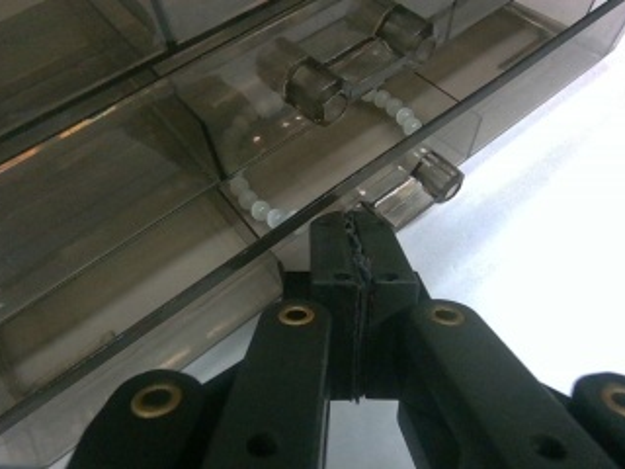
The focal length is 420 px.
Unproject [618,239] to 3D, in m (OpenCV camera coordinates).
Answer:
(0.087, 0.001, 0.122)

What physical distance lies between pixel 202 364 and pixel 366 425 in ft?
0.137

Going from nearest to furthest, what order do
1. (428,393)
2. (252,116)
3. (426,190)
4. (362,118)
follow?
(428,393), (252,116), (426,190), (362,118)

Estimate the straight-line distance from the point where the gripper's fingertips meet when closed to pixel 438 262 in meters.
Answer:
0.029

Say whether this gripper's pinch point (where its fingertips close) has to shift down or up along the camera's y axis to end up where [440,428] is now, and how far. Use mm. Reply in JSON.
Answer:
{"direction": "down", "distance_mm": 21}

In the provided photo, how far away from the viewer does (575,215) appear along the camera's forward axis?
126 mm

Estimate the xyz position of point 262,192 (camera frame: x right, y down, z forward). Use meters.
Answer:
(-0.016, -0.013, 0.131)

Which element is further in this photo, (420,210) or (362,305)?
(420,210)

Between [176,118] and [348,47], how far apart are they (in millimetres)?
40

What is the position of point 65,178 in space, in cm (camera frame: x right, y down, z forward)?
(-4.1, -0.9, 6.8)

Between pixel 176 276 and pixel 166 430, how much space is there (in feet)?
0.255

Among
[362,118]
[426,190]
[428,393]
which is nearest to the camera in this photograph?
[428,393]

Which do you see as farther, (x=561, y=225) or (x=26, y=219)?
(x=561, y=225)

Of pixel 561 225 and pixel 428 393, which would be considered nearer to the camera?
pixel 428 393

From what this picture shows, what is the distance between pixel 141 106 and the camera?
0.223 ft

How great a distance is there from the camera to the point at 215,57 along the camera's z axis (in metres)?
0.070

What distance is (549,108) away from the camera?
0.486 feet

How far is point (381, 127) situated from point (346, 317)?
0.087 m

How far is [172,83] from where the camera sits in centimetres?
6.9

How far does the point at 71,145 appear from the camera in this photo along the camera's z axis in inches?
2.56

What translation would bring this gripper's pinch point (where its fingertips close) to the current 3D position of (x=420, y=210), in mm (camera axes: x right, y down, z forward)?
(23, -14, 10)

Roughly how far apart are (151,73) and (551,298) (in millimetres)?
110

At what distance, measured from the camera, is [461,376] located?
56mm

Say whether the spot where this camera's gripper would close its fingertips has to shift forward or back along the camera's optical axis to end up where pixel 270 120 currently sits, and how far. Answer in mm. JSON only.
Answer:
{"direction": "back", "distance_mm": 23}

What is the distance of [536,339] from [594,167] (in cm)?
6.3

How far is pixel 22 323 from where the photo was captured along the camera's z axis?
118 millimetres

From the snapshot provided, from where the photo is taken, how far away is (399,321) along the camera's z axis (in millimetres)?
74
